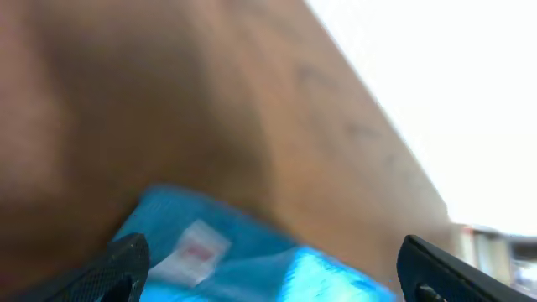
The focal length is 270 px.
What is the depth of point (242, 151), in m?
0.184
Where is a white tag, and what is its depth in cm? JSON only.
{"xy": [187, 267], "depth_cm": 13.3}
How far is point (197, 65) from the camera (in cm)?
16.5
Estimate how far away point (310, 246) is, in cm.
22.8
